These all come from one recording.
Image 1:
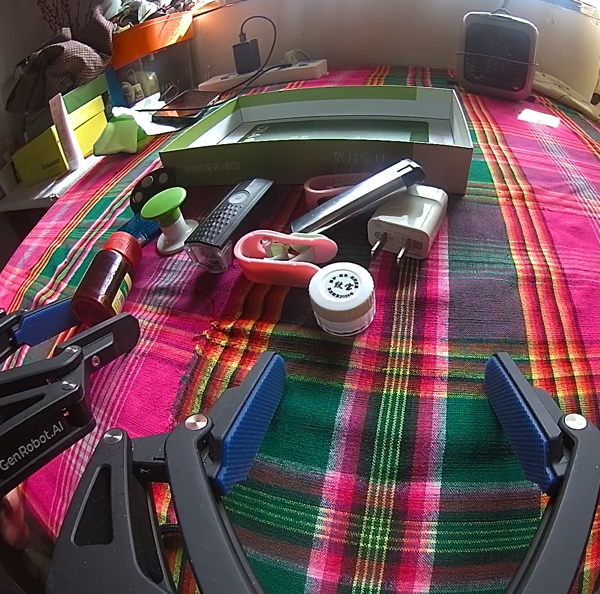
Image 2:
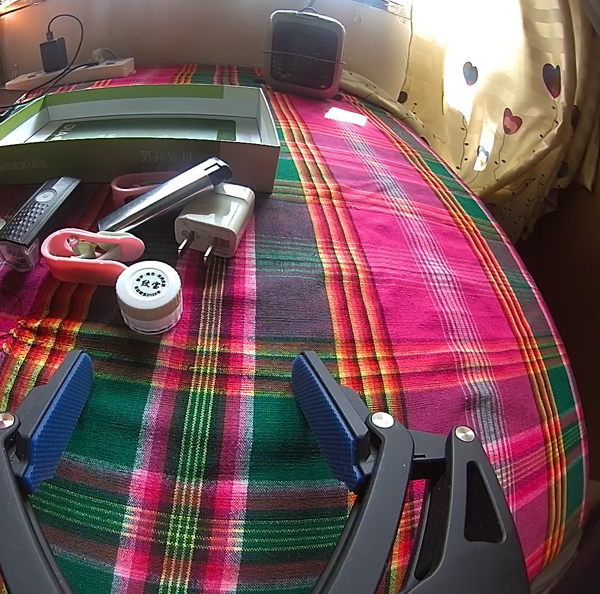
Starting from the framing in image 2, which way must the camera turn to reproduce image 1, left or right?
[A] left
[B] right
[A] left
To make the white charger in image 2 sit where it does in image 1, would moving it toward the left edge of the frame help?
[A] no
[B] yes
[A] no
